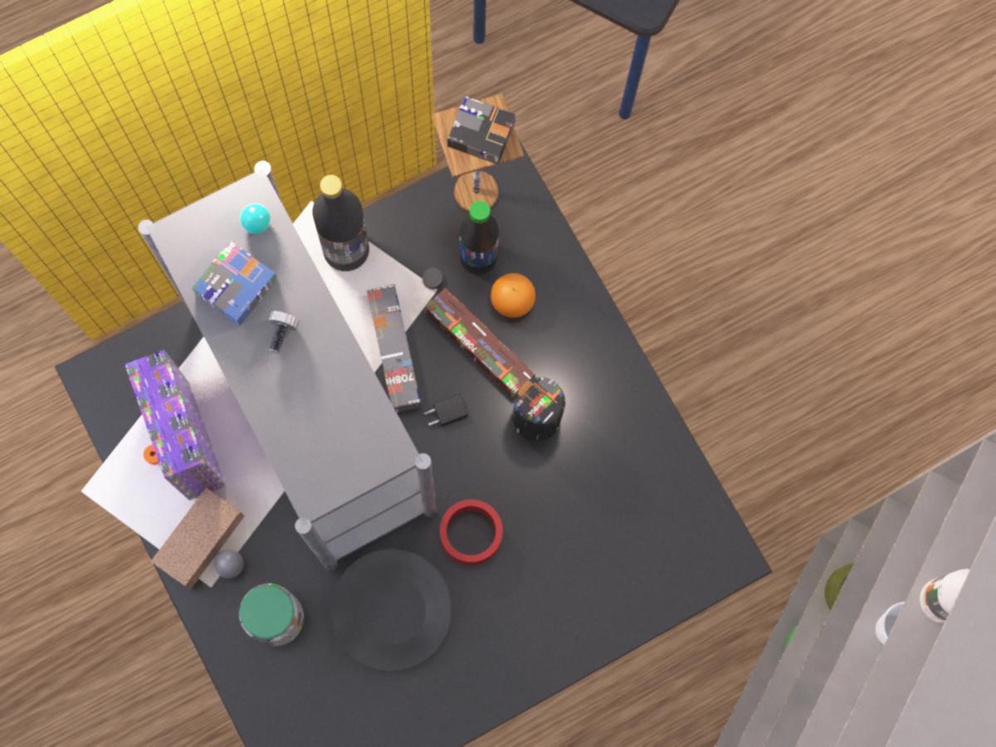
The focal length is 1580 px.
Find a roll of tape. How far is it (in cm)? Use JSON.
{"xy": [478, 508], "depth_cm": 244.1}
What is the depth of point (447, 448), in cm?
249.7
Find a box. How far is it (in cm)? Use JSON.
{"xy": [393, 348], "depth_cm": 249.0}
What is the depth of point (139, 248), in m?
3.134
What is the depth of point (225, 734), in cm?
327.5
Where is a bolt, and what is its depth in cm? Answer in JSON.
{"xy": [280, 329], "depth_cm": 205.6}
